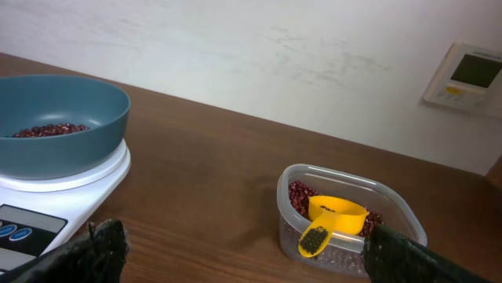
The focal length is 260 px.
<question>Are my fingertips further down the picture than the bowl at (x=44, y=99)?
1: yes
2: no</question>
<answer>1: yes</answer>
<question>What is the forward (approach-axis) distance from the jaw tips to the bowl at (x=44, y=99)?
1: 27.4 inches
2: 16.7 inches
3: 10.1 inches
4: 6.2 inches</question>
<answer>3: 10.1 inches</answer>
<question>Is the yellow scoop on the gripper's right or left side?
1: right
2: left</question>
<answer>1: right</answer>
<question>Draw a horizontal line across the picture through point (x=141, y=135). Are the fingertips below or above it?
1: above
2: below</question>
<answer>2: below</answer>
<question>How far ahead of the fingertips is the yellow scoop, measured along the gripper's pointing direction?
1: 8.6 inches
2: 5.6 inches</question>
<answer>2: 5.6 inches</answer>
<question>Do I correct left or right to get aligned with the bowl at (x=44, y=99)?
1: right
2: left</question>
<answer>2: left</answer>
